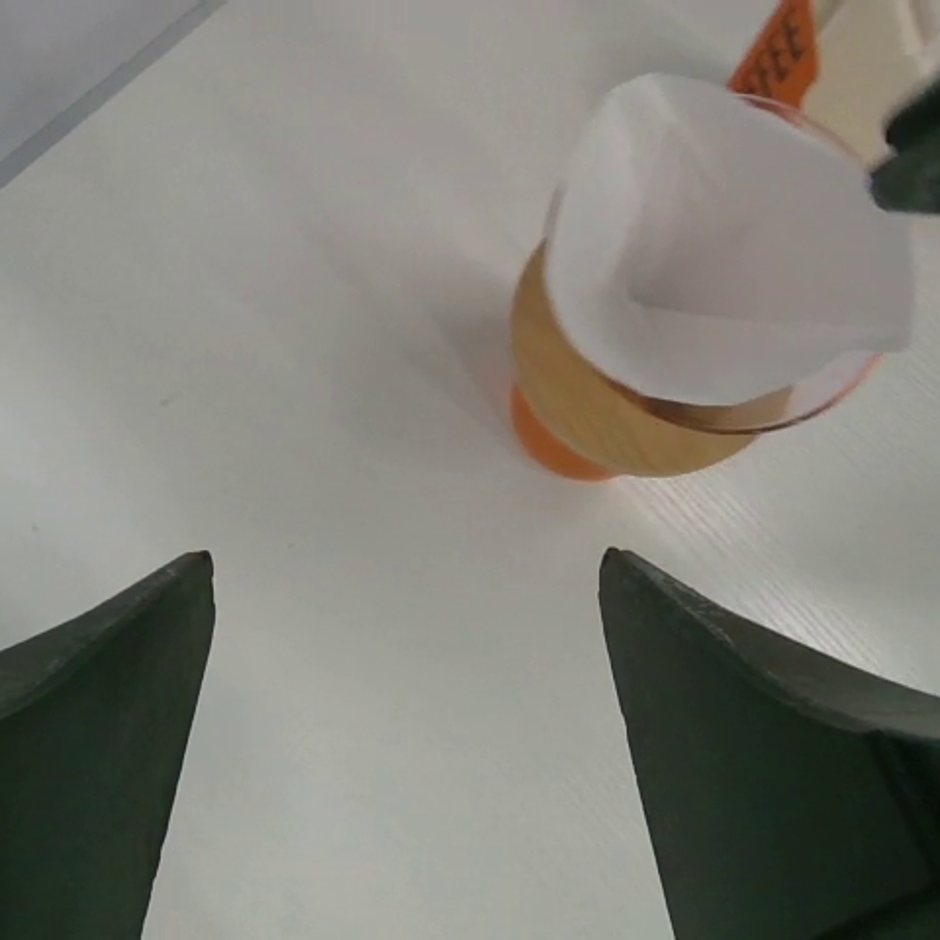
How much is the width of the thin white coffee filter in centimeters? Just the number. 11
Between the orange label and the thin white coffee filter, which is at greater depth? orange label
